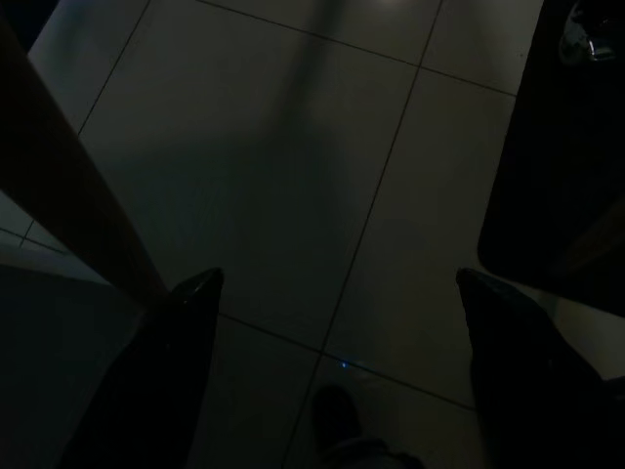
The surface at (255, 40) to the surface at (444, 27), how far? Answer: 15.7 inches
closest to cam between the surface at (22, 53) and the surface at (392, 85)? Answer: the surface at (22, 53)
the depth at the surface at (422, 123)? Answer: 30.7 inches
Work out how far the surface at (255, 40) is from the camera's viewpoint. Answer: 32.9 inches
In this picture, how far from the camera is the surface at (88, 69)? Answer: 32.5 inches
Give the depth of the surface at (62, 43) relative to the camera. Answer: 32.9 inches
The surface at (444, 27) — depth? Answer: 32.6 inches
